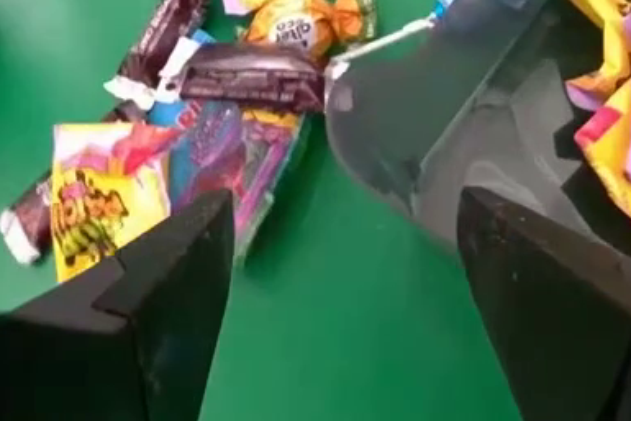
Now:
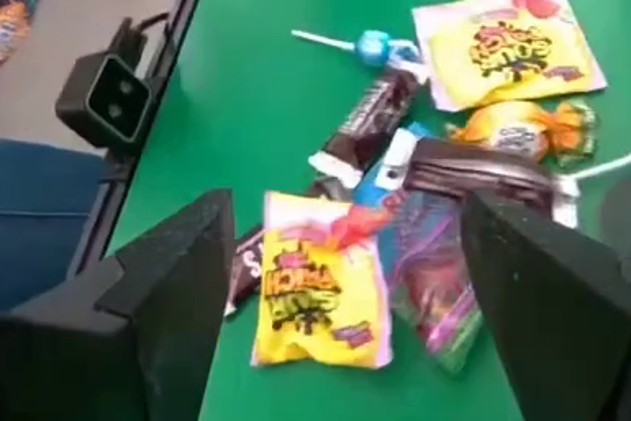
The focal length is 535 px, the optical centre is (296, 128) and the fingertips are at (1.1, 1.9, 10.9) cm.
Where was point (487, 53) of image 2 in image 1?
out of view
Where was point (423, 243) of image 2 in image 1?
[216, 152]
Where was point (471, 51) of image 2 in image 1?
out of view
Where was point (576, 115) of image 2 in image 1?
out of view
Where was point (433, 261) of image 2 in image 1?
[224, 168]
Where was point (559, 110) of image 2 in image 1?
out of view
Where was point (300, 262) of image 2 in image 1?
[81, 191]
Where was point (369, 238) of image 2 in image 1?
[156, 156]
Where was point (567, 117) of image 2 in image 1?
[347, 2]
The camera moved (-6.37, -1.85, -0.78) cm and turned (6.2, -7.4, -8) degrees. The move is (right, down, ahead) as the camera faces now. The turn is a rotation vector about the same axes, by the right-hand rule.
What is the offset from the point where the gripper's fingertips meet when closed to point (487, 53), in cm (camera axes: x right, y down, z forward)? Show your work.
In image 1: out of view, so can't triangulate
Depth by eye ≈ 27.5 cm
Right of the camera = (x − centre x) × depth / focal length = (487 − 296) × 27.5 / 535 = 9.8 cm
Down from the camera = (y − centre y) × depth / focal length = (53 − 128) × 27.5 / 535 = -3.9 cm
Offset = (right, down, depth) − fingertips = (9.8, -3.9, 27.5) − (1.1, 1.9, 10.9) = (8.7, -5.8, 16.6) cm
Is that point where the fingertips would close? no
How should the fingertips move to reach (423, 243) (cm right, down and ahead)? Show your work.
In image 1: (216, 152)
Lens distortion: small
Without the rotation = (216, 152) rotated by (-6.2, 7.4, 8) degrees = (279, 203)
Parallax in x = 279 − 423 = -144 px
Pixels from centre = 279 − 296 = -17 px
Depth = (focal length × move right − pixels from centre × move ahead) / parallax = (535 × (-6.37) − (-17) × (-0.78)) / (-144) = (-3407.95 − 13.26) / (-144) = -3421.21 / (-144) = 23.8 cm
Right of the camera = (x − centre x) × depth / focal length = (423 − 296) × 23.8 / 535 = 5.6 cm
Down from the camera = (y − centre y) × depth / focal length = (243 − 128) × 23.8 / 535 = 5.1 cm
Offset = (right, down, depth) − fingertips = (5.6, 5.1, 23.8) − (1.1, 1.9, 10.9) = (4.5, 3.2, 12.9) cm
Is that point where the fingertips would close? no
